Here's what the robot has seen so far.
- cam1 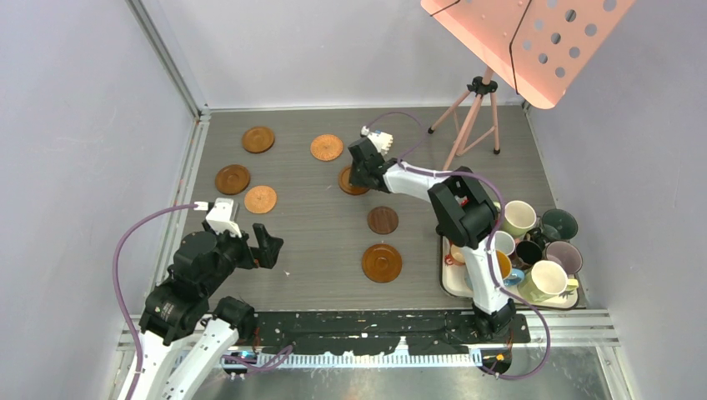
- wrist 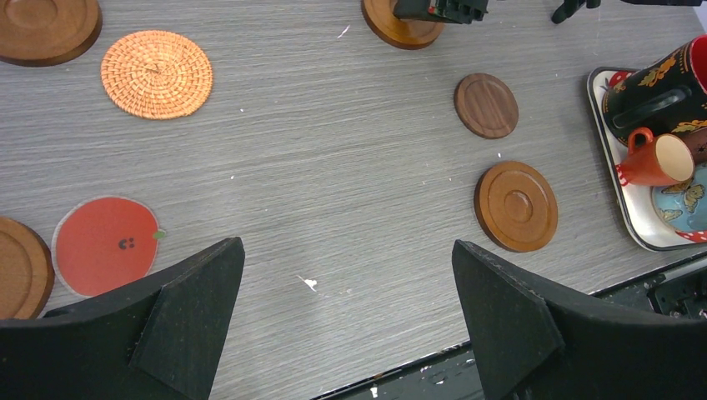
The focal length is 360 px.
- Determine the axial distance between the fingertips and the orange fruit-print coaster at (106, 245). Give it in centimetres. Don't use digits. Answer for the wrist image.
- nine centimetres
